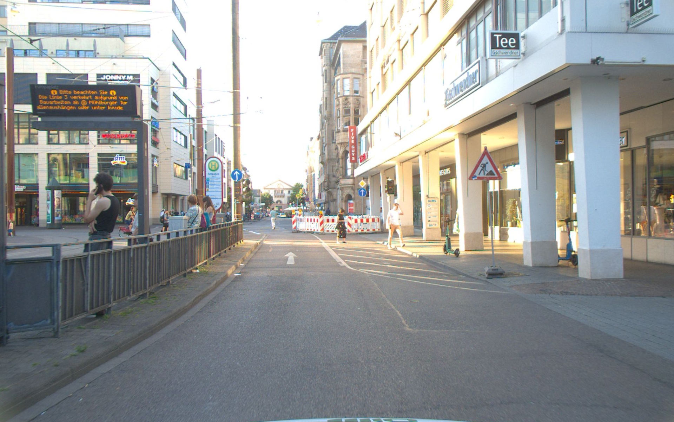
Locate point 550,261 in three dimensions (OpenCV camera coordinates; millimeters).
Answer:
(5451, 1352, 14834)

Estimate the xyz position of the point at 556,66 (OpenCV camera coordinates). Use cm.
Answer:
(437, -274, 1157)

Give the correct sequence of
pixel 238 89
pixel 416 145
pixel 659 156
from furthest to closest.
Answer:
pixel 238 89 > pixel 416 145 > pixel 659 156

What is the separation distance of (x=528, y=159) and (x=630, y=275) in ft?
13.2

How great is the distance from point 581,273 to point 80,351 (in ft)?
35.2

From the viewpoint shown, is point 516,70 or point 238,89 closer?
point 516,70

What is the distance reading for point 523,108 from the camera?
50.3ft

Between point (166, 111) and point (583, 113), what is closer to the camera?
point (583, 113)

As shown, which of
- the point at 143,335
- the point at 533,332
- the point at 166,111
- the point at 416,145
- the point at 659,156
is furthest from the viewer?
the point at 166,111

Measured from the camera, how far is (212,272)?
13.2 metres

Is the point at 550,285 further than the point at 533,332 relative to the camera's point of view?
Yes

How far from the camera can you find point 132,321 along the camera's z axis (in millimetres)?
7216

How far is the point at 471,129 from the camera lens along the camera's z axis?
2020 cm

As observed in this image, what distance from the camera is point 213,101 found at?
4624 cm

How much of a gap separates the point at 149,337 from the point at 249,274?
710cm

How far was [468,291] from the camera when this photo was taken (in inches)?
444

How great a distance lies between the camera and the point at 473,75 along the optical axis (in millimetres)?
16793

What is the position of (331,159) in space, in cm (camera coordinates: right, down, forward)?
(-155, -651, 7975)

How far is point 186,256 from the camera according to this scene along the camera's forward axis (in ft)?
38.4

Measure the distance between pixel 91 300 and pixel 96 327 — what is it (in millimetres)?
345

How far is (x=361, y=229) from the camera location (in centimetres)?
3799

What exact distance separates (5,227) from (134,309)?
2635 mm

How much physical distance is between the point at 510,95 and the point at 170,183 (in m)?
63.3
